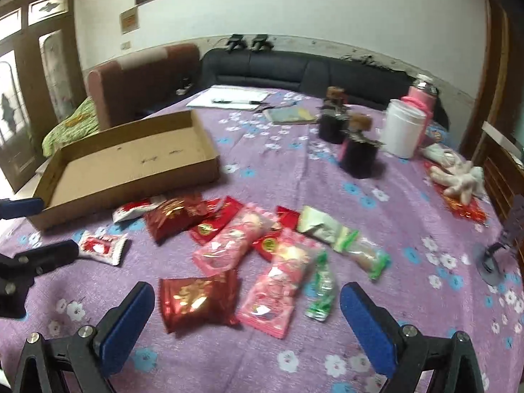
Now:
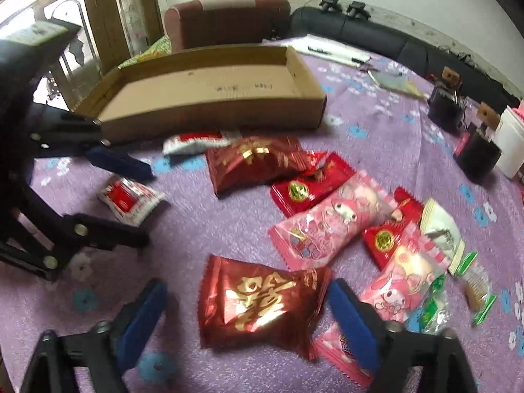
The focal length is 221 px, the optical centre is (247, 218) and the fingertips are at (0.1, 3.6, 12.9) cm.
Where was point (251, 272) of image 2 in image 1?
[186, 283]
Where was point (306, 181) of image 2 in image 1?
[210, 220]
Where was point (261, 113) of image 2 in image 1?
[174, 179]
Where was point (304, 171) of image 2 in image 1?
[206, 215]
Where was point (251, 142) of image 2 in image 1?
[171, 203]
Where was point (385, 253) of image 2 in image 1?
[271, 252]
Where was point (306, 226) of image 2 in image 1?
[212, 249]
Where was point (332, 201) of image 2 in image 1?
[227, 229]
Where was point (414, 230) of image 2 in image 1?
[288, 232]
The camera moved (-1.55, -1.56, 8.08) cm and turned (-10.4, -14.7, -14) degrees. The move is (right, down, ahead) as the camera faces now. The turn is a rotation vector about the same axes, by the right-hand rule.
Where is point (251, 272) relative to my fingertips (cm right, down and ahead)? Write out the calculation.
Same point in image 1: (186, 283)
Lens distortion: small
Corrected for the turn = (186, 283) rotated by (10.4, 14.7, 14) degrees = (237, 231)
Disparity in y = 231 - 272 = -41 px
Pixels from centre = 231 - 218 = 13 px
Depth = (focal length * move down - pixels from centre * move ahead) / disparity = (221 * (-1.56) - 13 * 8.08) / (-41) = (-344.76 - 105.04) / (-41) = -449.8 / (-41) = 11.0 cm
Right of the camera = (x - centre x) * depth / focal length = (251 - 247) * 11.0 / 221 = 0.2 cm
Down from the camera = (y - centre y) * depth / focal length = (272 - 218) * 11.0 / 221 = 2.7 cm
Offset = (right, down, depth) - fingertips = (0.2, 2.7, 11.0) - (0.1, 3.6, 12.9) = (0.1, -0.9, -1.9) cm
Between the fingers? maybe
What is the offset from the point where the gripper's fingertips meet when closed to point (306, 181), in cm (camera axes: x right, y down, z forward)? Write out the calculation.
Same point in image 1: (210, 220)
Lens distortion: too large to triangulate
Depth ≈ 14.1 cm
Right of the camera ≈ 3.9 cm
Down from the camera ≈ -2.5 cm
Offset = (right, down, depth) - fingertips = (3.9, -2.5, 14.1) - (0.1, 3.6, 12.9) = (3.8, -6.1, 1.2) cm
Between the fingers? no
